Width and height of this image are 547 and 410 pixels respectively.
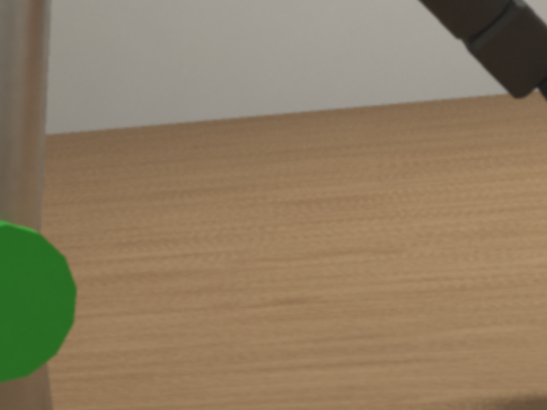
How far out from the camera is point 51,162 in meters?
2.805

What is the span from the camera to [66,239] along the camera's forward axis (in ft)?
5.876

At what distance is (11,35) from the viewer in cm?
66.3

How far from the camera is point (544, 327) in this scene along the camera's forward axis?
1.140m

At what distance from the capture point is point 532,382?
3.248 feet
